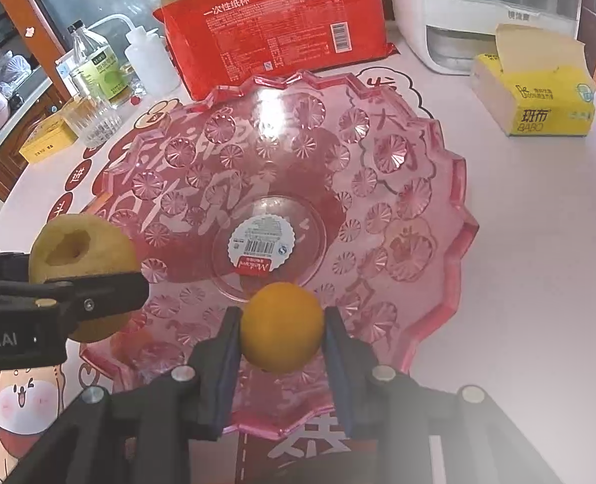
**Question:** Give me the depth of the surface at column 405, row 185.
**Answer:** About 19.2 cm

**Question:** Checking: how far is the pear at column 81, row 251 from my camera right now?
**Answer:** About 12.5 cm

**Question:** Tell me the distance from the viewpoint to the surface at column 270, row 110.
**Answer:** About 25.4 cm

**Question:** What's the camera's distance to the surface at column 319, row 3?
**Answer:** About 28.0 cm

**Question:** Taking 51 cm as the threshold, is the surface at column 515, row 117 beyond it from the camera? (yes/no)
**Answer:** No

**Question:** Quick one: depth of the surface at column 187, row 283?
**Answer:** About 22.1 cm

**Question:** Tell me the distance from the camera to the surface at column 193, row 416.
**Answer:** About 6.4 cm

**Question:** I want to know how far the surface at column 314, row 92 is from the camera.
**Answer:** About 23.8 cm

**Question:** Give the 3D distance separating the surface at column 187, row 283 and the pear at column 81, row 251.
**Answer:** About 10.3 cm

